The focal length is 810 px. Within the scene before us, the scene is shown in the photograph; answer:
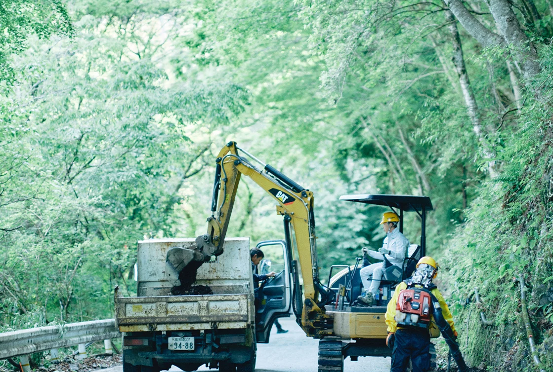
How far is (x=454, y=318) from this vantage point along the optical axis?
1384cm

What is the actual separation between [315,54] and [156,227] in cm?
915

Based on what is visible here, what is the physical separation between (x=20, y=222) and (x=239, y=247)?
6.13 metres

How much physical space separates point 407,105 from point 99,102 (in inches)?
365

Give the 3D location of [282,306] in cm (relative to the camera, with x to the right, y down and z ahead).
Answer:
(11, 220, 1474)

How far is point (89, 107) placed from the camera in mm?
24580

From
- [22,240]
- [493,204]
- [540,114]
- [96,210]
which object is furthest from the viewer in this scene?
[96,210]

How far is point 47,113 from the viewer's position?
78.2 feet

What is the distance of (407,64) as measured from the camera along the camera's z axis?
22.0m

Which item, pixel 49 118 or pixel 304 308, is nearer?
pixel 304 308

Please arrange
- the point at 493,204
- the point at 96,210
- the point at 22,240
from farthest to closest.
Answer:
the point at 96,210 > the point at 22,240 > the point at 493,204

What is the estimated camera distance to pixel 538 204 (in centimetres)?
1073

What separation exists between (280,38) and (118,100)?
5343 millimetres

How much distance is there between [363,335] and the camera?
1247 centimetres

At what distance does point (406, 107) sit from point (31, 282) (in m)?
11.9

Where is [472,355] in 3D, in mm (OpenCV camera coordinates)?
(2946, 2556, 11995)

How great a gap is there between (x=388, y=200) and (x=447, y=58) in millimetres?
8970

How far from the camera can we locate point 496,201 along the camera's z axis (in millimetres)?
13342

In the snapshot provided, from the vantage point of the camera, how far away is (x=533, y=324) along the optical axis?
941 centimetres

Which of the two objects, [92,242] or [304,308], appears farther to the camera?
[92,242]

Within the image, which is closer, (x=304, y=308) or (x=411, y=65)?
(x=304, y=308)

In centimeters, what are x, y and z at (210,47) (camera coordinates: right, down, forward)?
(-187, -397, 2312)

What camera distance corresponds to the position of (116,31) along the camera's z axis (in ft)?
93.9
